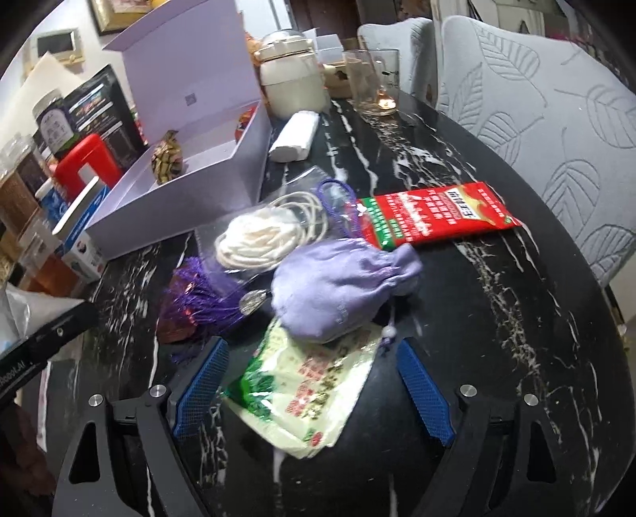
Prompt: Does dragging the lilac box at (x=210, y=72) leftward take it away from the middle of the image?
Response: yes

Prompt: Suppose the robot picks up the lilac drawstring pouch at (x=330, y=288), then the red sachet at (x=440, y=212). Which way does its hand move between the picks, right or left?
Response: right

Prompt: After applying np.flipud to the image, which would appear lower, the white jar at (x=292, y=81) or the lilac drawstring pouch at (x=330, y=288)?
Response: the white jar

Prompt: If this photo is mirrored horizontally, which side of the white jar at (x=292, y=81) will the red sachet at (x=440, y=212) be on, right or left?
Response: left

